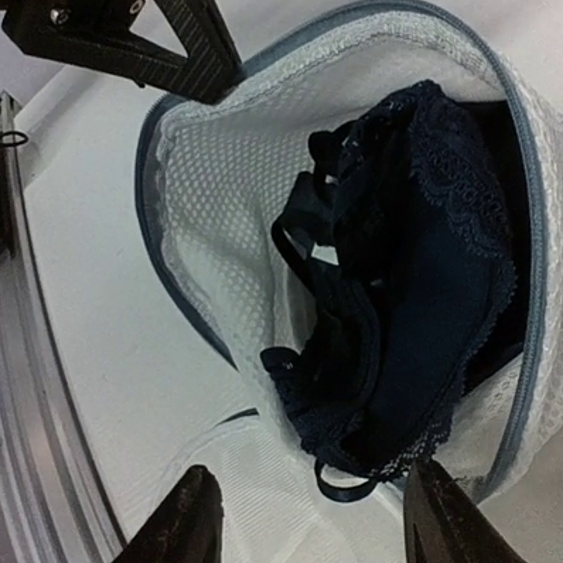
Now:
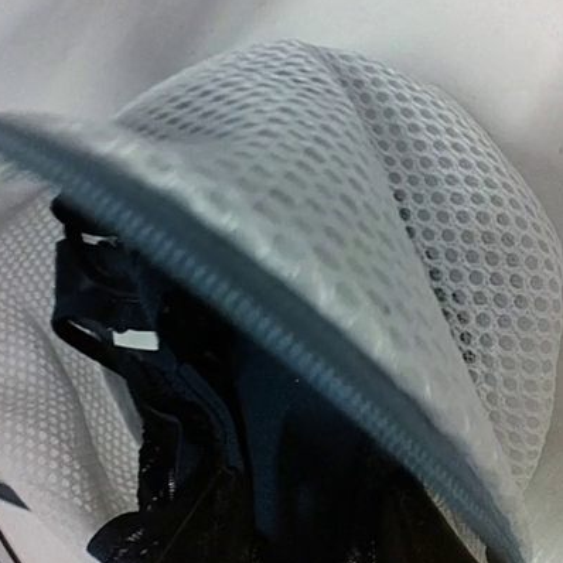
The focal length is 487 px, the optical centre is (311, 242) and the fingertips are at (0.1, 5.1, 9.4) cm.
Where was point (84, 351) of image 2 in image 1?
[284, 256]
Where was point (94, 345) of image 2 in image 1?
[293, 255]
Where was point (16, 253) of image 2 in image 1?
[273, 163]
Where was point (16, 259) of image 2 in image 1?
[270, 167]
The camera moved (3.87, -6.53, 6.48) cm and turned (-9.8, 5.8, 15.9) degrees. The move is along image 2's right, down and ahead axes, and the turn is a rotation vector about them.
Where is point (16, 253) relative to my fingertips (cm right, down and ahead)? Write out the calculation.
Match in image 1: (273, 163)
Lens distortion: too large to triangulate
Depth ≈ 13.5 cm
Right of the camera ≈ -9.4 cm
Down from the camera ≈ 0.4 cm
Offset = (right, down, depth) - fingertips = (-9.4, 0.4, 13.5) - (0.1, 5.1, 9.4) = (-9.5, -4.7, 4.1) cm
If I closed now, would that point be between the fingertips? no
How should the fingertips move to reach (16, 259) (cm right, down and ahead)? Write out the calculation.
Match in image 1: (270, 167)
Lens distortion: too large to triangulate
Depth ≈ 13.5 cm
Right of the camera ≈ -9.4 cm
Down from the camera ≈ 0.6 cm
Offset = (right, down, depth) - fingertips = (-9.4, 0.6, 13.5) - (0.1, 5.1, 9.4) = (-9.5, -4.5, 4.1) cm
If I closed now, would that point be between the fingertips? no
